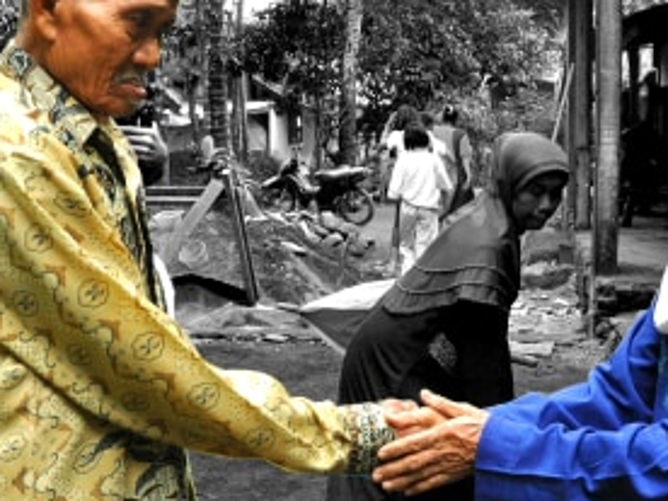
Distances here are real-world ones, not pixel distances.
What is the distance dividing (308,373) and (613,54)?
3328 mm

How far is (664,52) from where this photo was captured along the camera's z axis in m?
19.1

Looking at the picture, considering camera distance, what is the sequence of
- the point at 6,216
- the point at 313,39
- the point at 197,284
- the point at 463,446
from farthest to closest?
the point at 313,39 > the point at 197,284 > the point at 463,446 > the point at 6,216

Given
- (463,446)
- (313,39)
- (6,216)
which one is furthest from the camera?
(313,39)

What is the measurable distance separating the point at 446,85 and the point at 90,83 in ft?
84.0

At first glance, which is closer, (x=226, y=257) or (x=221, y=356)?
(x=221, y=356)

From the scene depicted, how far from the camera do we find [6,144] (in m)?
1.86

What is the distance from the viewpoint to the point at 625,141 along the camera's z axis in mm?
16362

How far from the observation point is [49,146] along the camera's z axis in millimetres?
1880

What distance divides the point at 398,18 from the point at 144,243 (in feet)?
81.7

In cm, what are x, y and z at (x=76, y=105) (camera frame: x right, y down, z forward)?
(-41, -23, 199)

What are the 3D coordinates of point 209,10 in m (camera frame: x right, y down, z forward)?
(-1.74, -3.36, 17.39)

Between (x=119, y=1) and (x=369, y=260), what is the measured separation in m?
15.1

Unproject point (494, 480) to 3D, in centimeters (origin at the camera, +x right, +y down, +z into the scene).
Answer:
(27, 39, 208)

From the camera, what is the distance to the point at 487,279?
4.35 meters

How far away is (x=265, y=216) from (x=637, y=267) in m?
5.28

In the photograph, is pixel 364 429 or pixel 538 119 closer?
pixel 364 429

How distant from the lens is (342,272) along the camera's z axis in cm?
1398

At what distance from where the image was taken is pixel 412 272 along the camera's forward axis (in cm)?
464

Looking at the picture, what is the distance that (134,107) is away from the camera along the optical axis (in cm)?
207

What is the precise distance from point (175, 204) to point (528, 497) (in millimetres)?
11948

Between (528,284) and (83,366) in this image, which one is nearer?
(83,366)

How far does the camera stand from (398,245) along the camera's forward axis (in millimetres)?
14270
